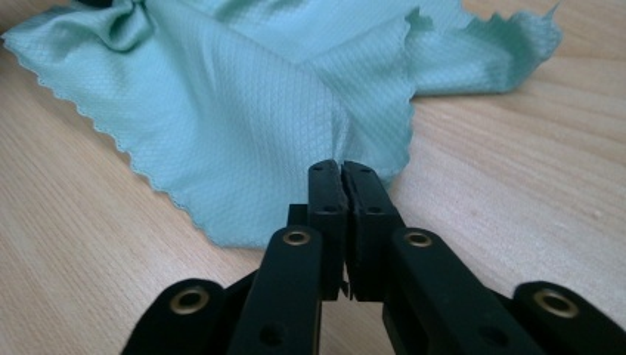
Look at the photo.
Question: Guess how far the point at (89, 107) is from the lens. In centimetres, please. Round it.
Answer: 17 cm from the camera.

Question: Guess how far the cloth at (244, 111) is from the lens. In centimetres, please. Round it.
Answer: 13 cm from the camera.

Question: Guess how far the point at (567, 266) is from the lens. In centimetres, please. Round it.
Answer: 11 cm from the camera.

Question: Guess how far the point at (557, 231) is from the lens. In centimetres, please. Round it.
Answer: 12 cm from the camera.

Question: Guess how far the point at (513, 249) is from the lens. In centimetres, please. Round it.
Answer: 12 cm from the camera.

